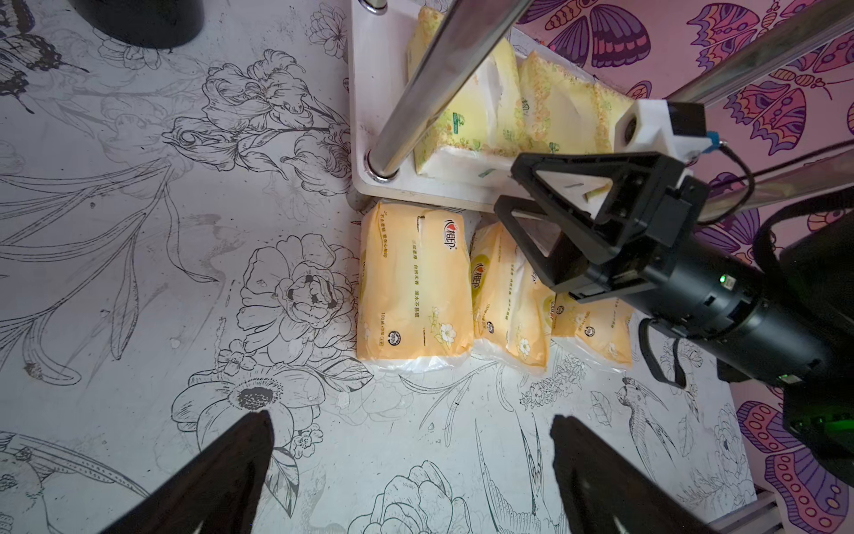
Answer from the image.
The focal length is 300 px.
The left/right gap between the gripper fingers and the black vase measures 201 mm to the left.
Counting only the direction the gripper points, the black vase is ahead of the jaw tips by 215 mm.
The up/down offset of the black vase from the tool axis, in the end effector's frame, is 137 mm up.
